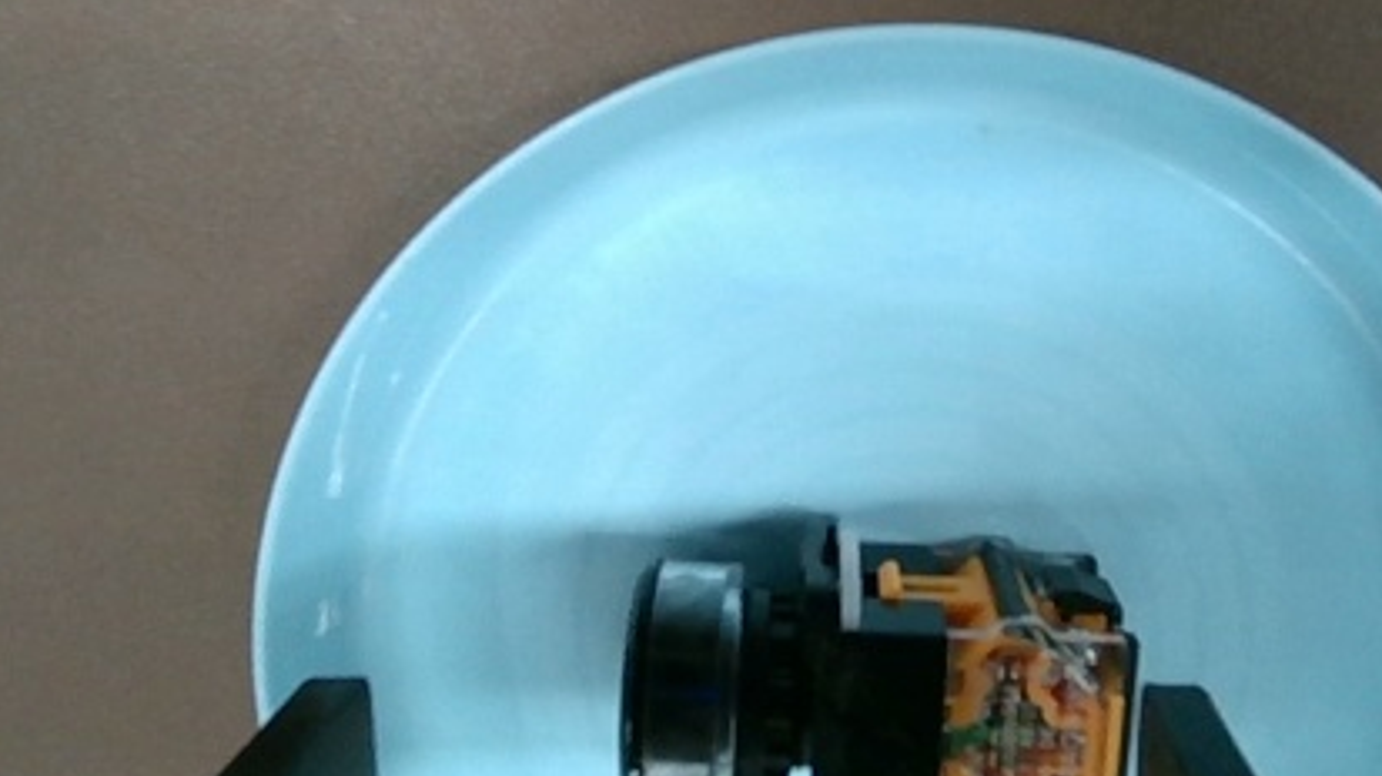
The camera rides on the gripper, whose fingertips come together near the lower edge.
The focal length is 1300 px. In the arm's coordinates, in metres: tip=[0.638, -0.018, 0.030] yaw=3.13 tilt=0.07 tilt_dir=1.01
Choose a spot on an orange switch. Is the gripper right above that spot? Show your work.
Orange switch: pixel (895, 720)
Where the gripper would land: (759, 736)
Error right in the picture ≈ 0.018 m
Error up in the picture ≈ 0.002 m
Picture right, in the arm's axes = (cos(yaw), sin(yaw)) = (cos(3.13), sin(3.13)) = (-1.000, 0.012)
Picture up, in the arm's axes = (-sin(yaw), cos(yaw)) = (-0.012, -1.000)
Move = error right × picture right + error up × picture up = 0.018 × (-1.000, 0.012) + 0.002 × (-0.012, -1.000) = (-0.018, -0.002) m
Goal = tip + move = (0.638, -0.018) + (-0.018, -0.002) = (0.620, -0.020) m
Length of the move = √((-0.018)² + (-0.002)²) = 0.018 m
Lined up (within 0.02 m)? 0.018 < 0.02, so yes
